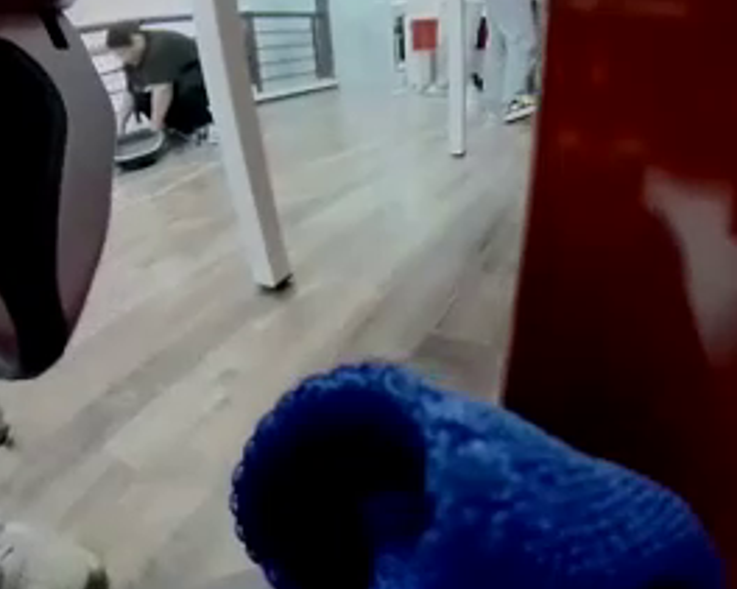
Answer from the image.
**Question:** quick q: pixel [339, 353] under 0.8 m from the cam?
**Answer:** Yes

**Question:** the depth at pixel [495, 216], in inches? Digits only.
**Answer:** 39.9

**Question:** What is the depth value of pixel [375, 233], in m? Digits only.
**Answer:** 0.973

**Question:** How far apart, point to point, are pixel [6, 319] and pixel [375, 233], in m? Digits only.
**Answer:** 0.911

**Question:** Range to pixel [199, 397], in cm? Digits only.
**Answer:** 54.2

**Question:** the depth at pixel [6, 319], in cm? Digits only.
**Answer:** 7.8

